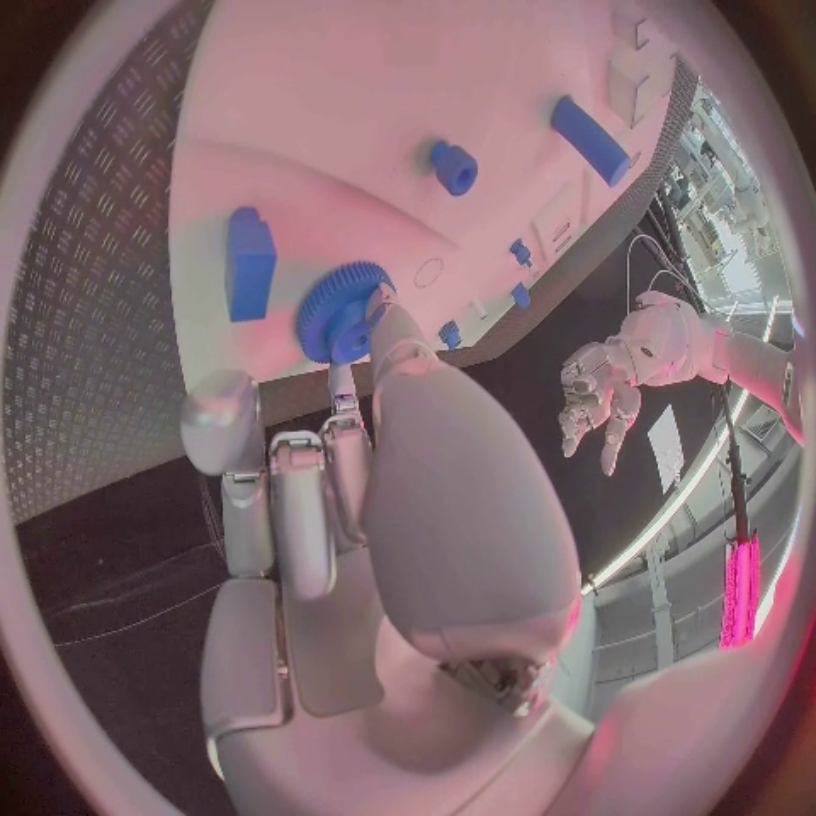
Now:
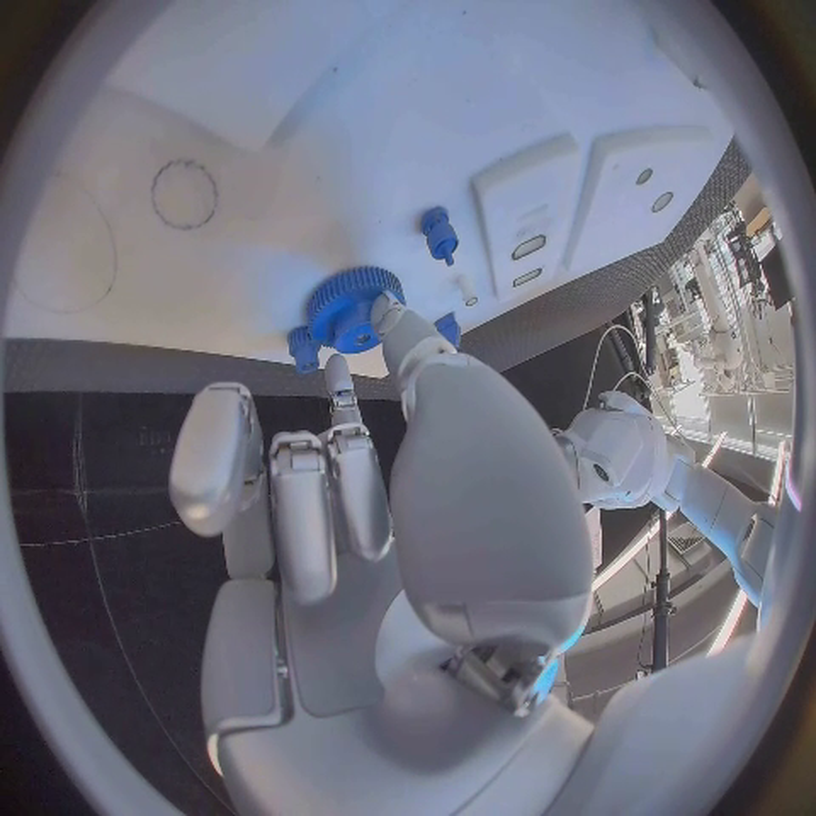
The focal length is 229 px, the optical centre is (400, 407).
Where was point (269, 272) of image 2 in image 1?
[446, 295]
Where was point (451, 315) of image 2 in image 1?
[521, 282]
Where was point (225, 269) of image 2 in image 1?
[428, 299]
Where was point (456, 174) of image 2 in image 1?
[526, 221]
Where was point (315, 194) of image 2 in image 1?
[475, 254]
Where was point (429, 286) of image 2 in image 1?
[511, 272]
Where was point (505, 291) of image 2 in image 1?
[551, 256]
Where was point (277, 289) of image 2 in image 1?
[445, 302]
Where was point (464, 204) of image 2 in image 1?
[529, 230]
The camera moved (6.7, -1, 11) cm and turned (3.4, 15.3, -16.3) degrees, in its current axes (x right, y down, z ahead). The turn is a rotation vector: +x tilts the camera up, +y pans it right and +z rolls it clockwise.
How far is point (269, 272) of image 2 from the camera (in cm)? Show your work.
Same point in image 1: (446, 295)
Lens distortion: too large to triangulate
Depth ≈ 8.8 cm
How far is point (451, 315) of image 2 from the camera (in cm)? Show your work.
Same point in image 1: (521, 282)
Lens distortion: too large to triangulate
Depth ≈ 19.0 cm
